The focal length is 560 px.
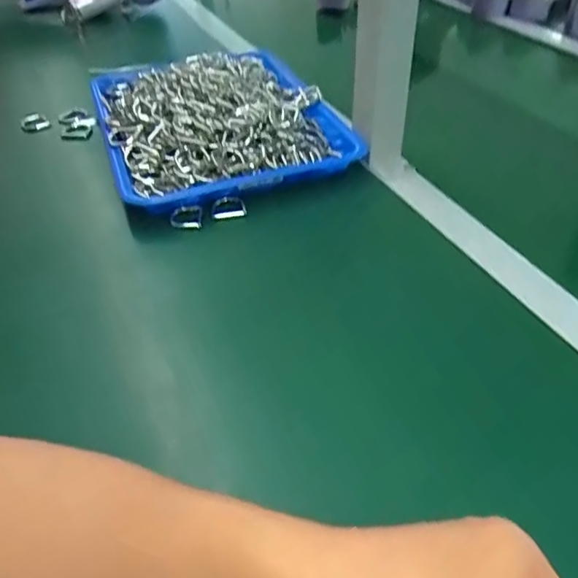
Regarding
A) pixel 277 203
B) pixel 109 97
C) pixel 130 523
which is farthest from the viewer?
pixel 109 97

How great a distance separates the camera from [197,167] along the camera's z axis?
55.9cm

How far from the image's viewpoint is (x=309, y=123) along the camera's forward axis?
2.017 ft

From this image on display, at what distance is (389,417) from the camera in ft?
2.10

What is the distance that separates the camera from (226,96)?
0.60m

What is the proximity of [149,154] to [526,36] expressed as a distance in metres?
0.73

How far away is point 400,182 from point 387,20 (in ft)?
0.52

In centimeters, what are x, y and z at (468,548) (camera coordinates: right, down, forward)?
(7.2, 10.4, 22.3)

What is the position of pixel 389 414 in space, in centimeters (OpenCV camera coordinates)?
(11.5, 14.4, 63.8)

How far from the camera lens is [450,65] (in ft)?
3.83

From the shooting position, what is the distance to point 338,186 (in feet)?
1.82

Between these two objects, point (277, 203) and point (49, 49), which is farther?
point (49, 49)

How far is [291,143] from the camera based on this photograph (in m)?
0.57

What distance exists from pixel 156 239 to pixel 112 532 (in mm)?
343

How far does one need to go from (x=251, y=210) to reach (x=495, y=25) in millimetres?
698

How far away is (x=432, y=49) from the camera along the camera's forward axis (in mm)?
1255

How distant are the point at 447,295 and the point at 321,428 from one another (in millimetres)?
206

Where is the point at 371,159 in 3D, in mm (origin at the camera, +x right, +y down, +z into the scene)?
(85, -133, 575)

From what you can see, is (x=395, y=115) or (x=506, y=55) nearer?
(x=395, y=115)

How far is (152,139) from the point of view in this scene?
57.9cm

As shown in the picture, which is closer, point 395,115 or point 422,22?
point 395,115

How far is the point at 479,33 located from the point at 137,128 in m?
0.71

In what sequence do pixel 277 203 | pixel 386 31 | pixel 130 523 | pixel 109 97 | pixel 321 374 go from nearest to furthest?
pixel 130 523 < pixel 386 31 < pixel 277 203 < pixel 321 374 < pixel 109 97
